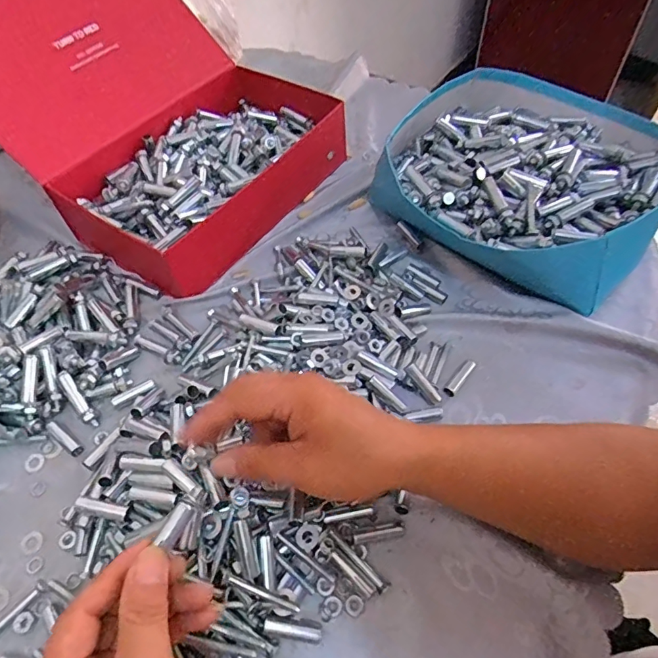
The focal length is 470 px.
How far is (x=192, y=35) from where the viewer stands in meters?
0.60

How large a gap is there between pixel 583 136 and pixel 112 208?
20.72 inches

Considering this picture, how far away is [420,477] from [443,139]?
0.39 m

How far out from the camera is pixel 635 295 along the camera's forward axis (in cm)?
47.1

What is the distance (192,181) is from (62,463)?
294mm

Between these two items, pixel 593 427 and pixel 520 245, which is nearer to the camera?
pixel 593 427

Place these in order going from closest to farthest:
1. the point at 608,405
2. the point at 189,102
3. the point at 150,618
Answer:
the point at 150,618 → the point at 608,405 → the point at 189,102

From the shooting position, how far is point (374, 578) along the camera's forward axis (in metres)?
0.33

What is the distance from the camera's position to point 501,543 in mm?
341

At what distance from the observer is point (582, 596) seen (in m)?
0.32

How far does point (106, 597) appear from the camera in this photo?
244 millimetres

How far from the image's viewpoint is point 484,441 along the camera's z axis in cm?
30.9

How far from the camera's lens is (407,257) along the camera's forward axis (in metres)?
0.51

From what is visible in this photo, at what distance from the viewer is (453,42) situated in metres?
1.85

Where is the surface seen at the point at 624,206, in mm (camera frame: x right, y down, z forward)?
(283, -117, 445)

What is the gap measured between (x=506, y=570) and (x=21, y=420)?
41.4cm

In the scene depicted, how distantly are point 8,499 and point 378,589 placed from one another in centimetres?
30.1

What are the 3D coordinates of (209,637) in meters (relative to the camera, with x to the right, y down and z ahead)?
(-0.077, 0.199, 0.301)

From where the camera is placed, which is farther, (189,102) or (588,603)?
(189,102)

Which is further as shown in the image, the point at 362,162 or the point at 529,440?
the point at 362,162

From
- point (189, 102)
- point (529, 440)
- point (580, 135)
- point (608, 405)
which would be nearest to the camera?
point (529, 440)

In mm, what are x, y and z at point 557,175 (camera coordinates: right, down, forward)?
(224, -150, 459)

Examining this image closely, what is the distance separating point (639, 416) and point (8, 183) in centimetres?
77.1
